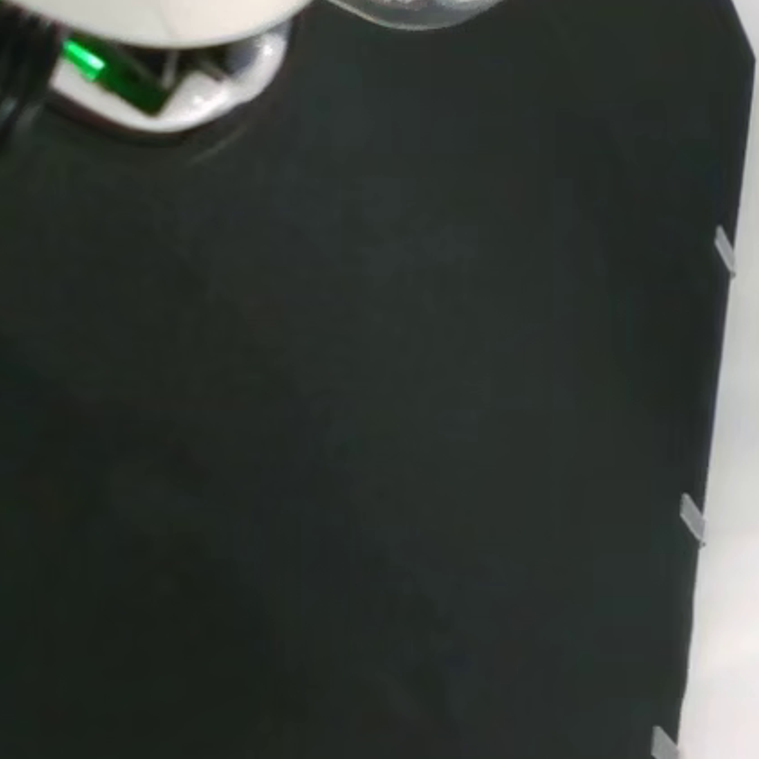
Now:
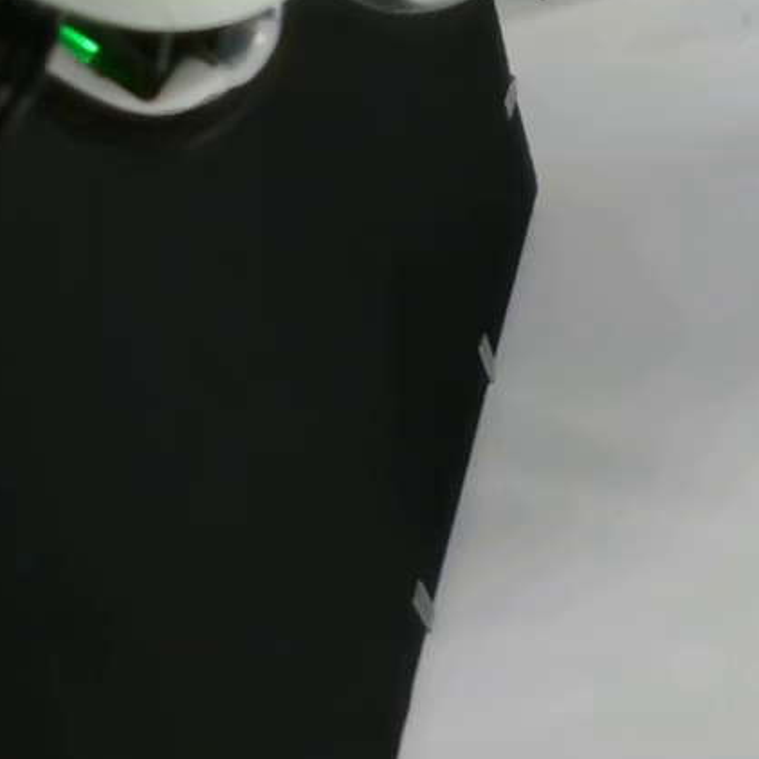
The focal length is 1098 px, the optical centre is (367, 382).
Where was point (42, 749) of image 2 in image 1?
[335, 689]
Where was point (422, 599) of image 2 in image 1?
[690, 511]
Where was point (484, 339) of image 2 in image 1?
[719, 232]
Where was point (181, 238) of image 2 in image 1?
[389, 173]
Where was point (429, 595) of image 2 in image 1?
[698, 507]
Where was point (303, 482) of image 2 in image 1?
[548, 405]
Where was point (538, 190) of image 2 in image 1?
[755, 63]
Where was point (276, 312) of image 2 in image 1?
[495, 235]
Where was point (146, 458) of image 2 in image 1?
[389, 398]
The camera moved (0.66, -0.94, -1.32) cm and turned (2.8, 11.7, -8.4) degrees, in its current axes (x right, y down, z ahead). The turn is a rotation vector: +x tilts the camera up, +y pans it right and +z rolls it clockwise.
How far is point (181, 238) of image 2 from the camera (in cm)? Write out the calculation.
Same point in image 1: (389, 173)
Lens distortion: small
Without the rotation = (389, 173) rotated by (-2.8, -11.7, 8.4) degrees = (191, 215)
Parallax in y = 215 - 238 = -23 px
Pixels from centre = 215 - 382 = -167 px
Depth = (focal length * move down - pixels from centre * move ahead) / parallax = (1098 * (-0.94) - (-167) * (-1.32)) / (-23) = (-1032.12 - 220.44) / (-23) = -1252.56 / (-23) = 54.5 cm
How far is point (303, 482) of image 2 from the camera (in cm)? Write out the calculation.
Same point in image 1: (548, 405)
Lens distortion: small
Without the rotation = (548, 405) rotated by (-2.8, -11.7, 8.4) degrees = (314, 468)
Parallax in y = 468 - 482 = -14 px
Pixels from centre = 468 - 382 = 86 px
Depth = (focal length * move down - pixels from centre * move ahead) / parallax = (1098 * (-0.94) - 86 * (-1.32)) / (-14) = (-1032.12 - (-113.52)) / (-14) = -918.6 / (-14) = 65.6 cm
